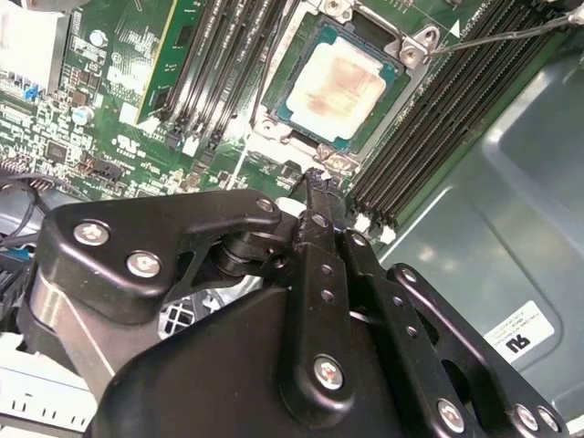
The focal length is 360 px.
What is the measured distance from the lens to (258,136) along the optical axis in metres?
0.21

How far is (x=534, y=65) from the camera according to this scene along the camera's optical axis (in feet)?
0.62

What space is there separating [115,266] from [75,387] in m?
0.21

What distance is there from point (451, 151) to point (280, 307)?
0.18 meters

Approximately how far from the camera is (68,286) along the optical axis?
0.215ft

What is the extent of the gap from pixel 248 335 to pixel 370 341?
32 millimetres

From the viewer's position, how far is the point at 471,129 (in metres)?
0.21

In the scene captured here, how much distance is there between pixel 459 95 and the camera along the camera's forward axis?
0.20 metres

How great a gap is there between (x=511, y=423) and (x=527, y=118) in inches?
6.78

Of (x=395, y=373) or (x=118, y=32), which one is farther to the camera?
(x=118, y=32)

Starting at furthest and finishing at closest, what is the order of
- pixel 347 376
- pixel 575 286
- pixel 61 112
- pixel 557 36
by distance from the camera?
1. pixel 61 112
2. pixel 557 36
3. pixel 575 286
4. pixel 347 376

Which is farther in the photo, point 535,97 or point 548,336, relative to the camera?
point 535,97

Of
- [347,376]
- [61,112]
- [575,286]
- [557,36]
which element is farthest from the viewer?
[61,112]

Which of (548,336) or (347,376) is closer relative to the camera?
(347,376)

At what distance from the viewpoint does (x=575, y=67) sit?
0.18 meters

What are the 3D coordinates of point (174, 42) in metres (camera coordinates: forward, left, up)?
(0.164, 0.053, 0.080)

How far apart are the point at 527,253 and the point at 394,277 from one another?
8.3 centimetres

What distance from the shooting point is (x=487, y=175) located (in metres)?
0.20

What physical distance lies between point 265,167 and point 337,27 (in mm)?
89

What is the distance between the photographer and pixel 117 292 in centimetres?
6.4

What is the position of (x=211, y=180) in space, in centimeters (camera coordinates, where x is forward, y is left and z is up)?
(23.2, 5.1, 2.4)

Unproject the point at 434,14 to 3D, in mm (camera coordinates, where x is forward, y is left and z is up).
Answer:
(177, -71, 100)

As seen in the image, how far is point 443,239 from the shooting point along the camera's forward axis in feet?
0.69
